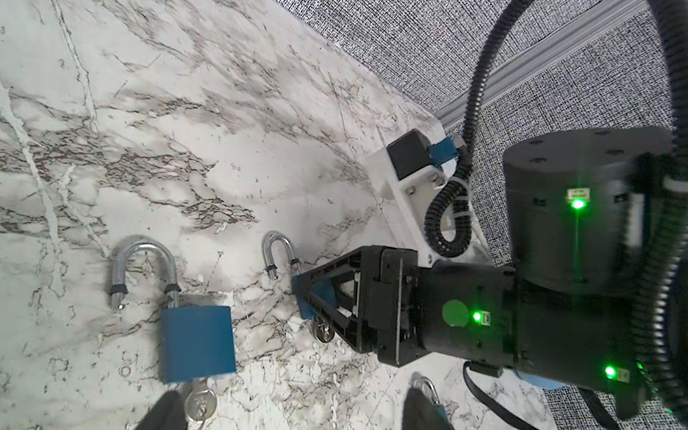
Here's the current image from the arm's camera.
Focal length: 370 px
How far away from the viewer does pixel (377, 313) sit? I need it in cm. Number only. 23.4
Can you tell how far pixel (18, 308) is from the camera? I need it in cm. Number only. 16.0
Let me know the depth of pixel (24, 370). I need it in cm. Number only. 15.4
